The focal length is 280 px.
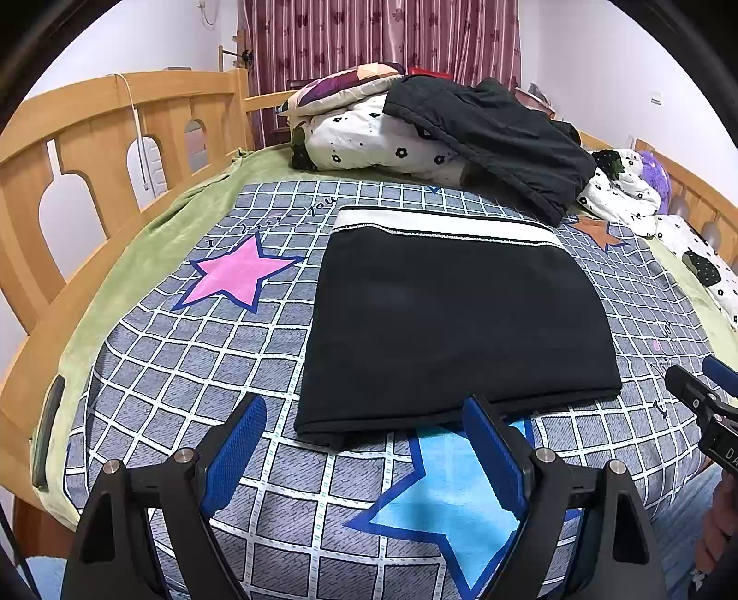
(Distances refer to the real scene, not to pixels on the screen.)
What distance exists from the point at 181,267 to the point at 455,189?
60.5 centimetres

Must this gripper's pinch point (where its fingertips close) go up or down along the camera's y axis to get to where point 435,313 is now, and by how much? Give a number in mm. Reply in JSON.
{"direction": "up", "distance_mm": 42}

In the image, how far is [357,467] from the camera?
7.01 inches

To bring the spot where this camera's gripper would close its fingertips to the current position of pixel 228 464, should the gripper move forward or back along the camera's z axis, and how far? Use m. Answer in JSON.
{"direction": "back", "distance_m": 0.058}

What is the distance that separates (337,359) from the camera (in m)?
0.216

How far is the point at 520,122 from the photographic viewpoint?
0.459 meters

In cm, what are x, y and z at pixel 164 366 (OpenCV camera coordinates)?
(-20.2, 4.6, 23.5)

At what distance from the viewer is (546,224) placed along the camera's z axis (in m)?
0.492

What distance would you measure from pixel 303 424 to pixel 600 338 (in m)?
0.302

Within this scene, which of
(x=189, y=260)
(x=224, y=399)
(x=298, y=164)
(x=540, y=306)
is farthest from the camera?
(x=298, y=164)

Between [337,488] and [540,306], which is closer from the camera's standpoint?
[337,488]

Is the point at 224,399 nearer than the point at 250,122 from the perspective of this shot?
Yes

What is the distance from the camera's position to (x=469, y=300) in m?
0.258

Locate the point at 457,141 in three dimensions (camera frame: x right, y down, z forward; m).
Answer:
(0.195, -0.372, 0.484)

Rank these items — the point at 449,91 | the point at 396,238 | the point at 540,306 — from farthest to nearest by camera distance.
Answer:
1. the point at 449,91
2. the point at 396,238
3. the point at 540,306

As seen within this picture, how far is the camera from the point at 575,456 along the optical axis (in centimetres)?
17.0

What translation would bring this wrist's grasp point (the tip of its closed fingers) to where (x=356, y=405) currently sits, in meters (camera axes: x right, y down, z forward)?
(-0.005, 0.022, 0.055)

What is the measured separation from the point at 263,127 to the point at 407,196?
199.3 centimetres

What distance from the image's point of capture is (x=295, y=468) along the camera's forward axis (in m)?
0.174

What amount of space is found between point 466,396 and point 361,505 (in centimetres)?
10.4

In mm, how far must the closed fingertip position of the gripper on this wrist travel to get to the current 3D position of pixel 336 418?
59

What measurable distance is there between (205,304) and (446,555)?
34.6 cm

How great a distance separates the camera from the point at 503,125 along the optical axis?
463 millimetres

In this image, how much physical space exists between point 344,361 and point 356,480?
8.9cm

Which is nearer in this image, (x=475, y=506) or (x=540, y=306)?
(x=475, y=506)

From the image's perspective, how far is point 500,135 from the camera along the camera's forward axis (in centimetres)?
46.1

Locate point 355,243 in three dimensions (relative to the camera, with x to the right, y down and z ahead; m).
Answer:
(-0.010, -0.089, 0.320)
